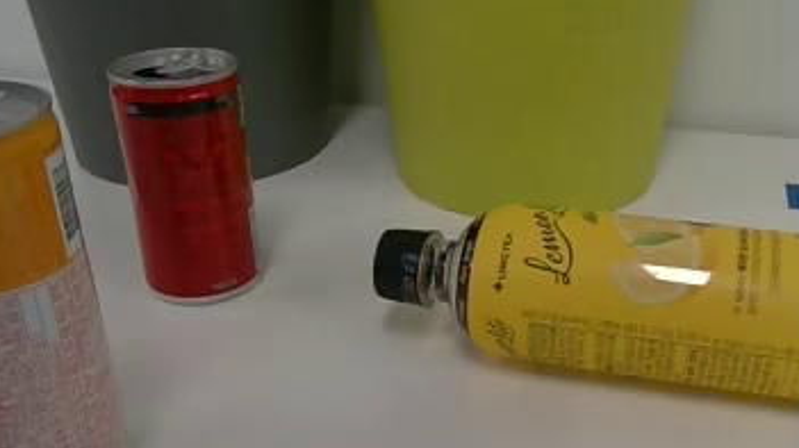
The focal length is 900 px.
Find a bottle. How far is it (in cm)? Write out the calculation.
Position in the image: (697, 305)
Edge pixels: (632, 376), (651, 218)
Apparent size = sqrt((651 - 632)^2 + (376 - 218)^2) = 159 px
Physical size ≈ 6.1 cm
Depth = focal length * physical size / apparent size = 900 * 6.1 / 159 = 34.5 cm
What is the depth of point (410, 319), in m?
0.396
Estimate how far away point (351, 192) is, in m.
0.514
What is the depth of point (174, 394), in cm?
34.3
